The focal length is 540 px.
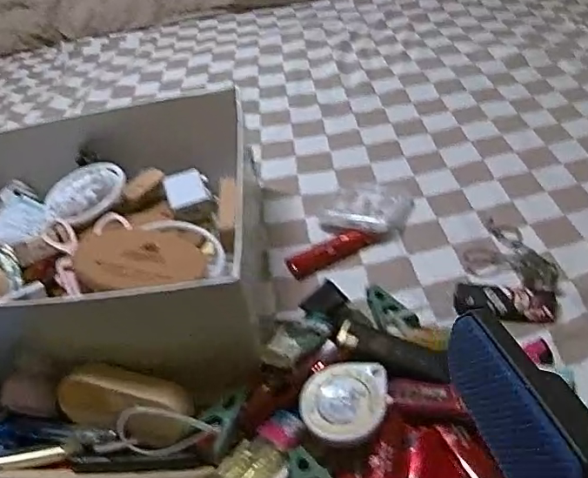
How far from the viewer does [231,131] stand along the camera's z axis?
0.52 meters

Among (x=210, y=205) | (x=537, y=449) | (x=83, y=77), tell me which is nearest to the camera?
(x=537, y=449)

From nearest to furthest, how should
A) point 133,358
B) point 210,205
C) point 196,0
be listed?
1. point 133,358
2. point 210,205
3. point 196,0

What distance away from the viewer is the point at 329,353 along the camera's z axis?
0.36 meters

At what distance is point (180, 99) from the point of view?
1.634ft

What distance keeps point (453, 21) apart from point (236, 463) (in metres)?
0.81

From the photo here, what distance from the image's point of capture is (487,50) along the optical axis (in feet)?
2.42

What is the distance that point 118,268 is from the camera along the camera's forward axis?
13.68 inches

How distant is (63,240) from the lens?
1.350 ft

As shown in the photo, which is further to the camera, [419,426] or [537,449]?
[419,426]

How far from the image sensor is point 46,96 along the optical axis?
2.753 ft

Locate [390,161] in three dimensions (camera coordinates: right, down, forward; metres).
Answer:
(0.105, -0.081, 0.571)

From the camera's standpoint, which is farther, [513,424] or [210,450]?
[210,450]

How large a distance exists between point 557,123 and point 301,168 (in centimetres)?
31.1

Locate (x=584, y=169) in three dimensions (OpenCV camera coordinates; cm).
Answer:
(30.5, -6.1, 50.1)

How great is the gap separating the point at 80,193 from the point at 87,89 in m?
0.45

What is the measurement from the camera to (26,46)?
3.363 ft

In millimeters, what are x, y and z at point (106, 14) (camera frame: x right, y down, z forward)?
(-398, -477, 1027)

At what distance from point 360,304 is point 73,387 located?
223 mm

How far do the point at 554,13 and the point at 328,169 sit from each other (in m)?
0.59

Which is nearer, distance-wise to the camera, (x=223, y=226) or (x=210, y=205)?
(x=223, y=226)

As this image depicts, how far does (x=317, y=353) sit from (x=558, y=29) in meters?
0.73

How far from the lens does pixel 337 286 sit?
0.44 m
